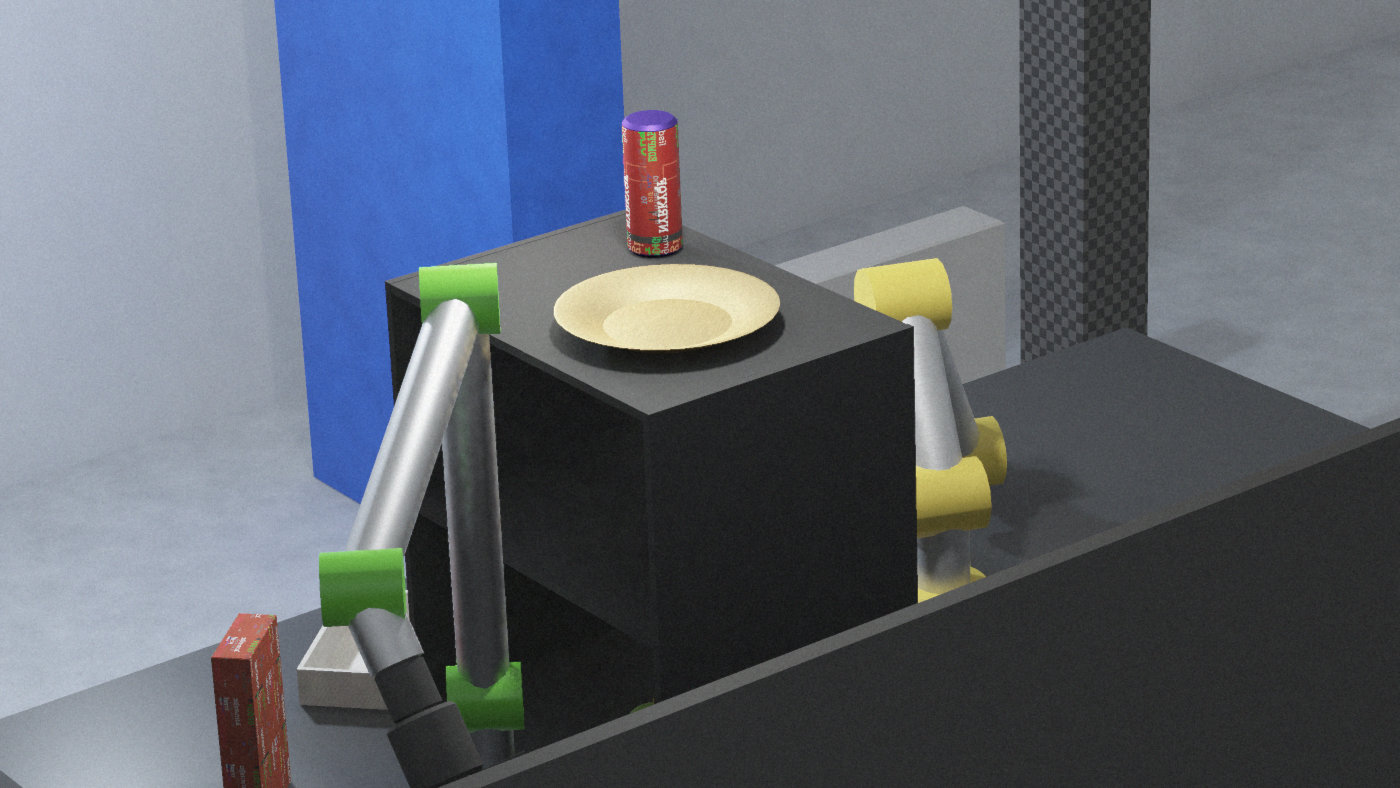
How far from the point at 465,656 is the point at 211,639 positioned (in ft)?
6.817

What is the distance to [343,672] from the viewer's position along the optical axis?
12.658ft

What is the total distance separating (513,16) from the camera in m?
5.240

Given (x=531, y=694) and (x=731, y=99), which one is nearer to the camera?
(x=531, y=694)

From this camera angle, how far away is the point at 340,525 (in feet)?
19.235

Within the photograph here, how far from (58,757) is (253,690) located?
30.2cm

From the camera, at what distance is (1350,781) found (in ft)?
11.315

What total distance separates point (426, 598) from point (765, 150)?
3.101m

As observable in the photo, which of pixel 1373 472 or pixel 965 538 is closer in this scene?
pixel 1373 472

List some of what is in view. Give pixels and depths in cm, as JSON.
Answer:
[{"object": "box", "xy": [251, 705], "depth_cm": 360.4}]

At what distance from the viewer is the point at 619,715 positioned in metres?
3.818

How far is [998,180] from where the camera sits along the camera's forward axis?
7.129 meters

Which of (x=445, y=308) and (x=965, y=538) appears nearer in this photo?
(x=445, y=308)

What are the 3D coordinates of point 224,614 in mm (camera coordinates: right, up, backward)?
(-685, -318, -5600)

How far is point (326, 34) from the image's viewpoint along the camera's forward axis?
5.618 metres

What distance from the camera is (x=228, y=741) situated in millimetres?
3624

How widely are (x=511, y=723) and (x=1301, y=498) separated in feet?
2.457

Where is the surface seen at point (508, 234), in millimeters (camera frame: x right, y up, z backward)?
(-264, 220, -5360)
